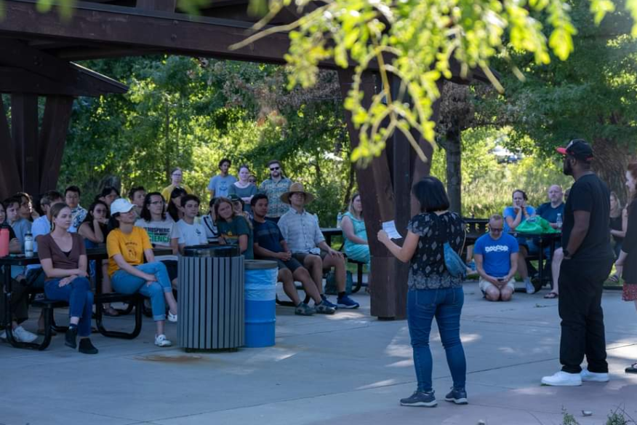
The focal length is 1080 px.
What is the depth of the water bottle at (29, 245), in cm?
1051.6
